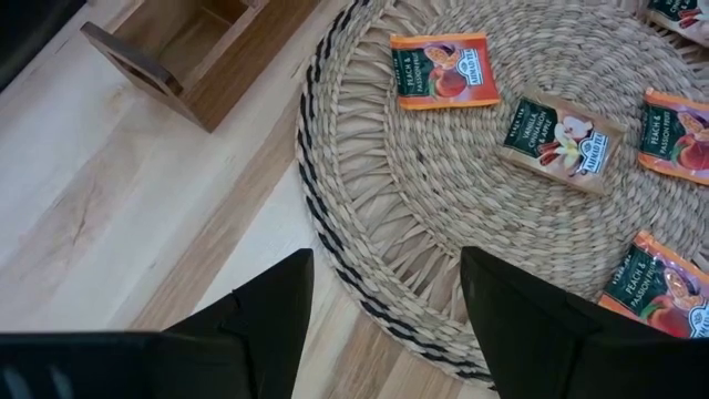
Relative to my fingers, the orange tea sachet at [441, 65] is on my right.
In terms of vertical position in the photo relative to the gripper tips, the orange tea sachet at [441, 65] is further up.
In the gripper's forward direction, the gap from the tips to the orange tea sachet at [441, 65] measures 191 mm.
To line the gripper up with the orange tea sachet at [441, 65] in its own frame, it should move 53 mm to the right and 60 mm up.
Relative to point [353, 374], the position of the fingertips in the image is higher.
